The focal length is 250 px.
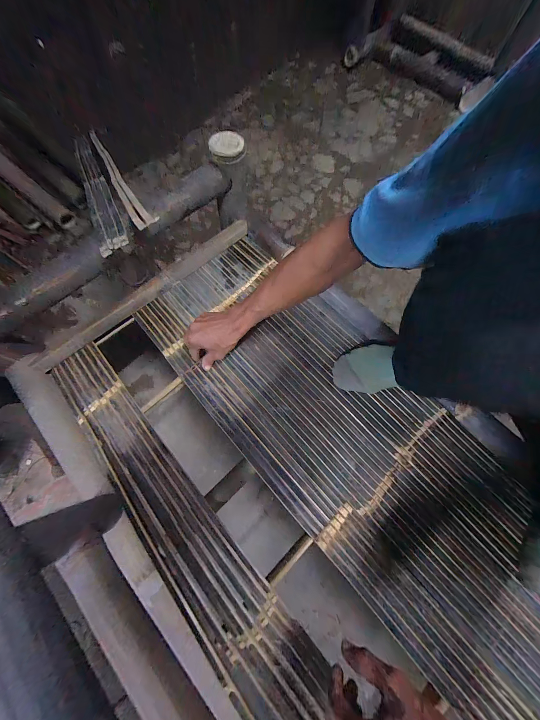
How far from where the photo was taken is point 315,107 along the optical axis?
1.292 metres

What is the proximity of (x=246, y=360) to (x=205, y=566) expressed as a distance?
1.237ft

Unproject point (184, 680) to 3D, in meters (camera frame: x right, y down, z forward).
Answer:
(-0.110, 0.415, 0.311)

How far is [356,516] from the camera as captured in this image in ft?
1.459

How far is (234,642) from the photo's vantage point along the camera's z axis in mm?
377

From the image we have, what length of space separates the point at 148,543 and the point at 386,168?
161.4 cm

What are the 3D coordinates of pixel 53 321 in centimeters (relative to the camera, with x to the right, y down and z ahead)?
(-44.8, -7.9, 51.4)

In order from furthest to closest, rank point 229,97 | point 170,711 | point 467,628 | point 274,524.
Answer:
point 229,97 > point 274,524 > point 467,628 > point 170,711

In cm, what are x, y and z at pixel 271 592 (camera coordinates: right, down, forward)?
(0.3, 38.2, 39.9)

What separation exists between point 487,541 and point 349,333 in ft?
1.497

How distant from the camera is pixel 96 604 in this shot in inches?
12.70

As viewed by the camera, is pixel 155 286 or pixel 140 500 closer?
pixel 140 500

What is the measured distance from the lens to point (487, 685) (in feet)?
1.186

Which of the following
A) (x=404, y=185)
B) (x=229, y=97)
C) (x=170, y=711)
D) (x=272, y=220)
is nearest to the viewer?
(x=404, y=185)

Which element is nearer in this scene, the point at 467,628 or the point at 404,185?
the point at 404,185

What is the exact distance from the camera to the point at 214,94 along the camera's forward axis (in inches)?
50.05

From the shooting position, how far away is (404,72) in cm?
143.1

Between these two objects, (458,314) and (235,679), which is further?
(458,314)

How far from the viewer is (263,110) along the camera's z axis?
139.4 centimetres

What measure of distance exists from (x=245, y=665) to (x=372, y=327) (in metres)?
0.638

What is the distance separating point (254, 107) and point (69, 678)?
6.576 ft

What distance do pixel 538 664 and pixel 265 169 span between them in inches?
66.20

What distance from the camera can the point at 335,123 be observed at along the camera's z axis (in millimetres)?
1377
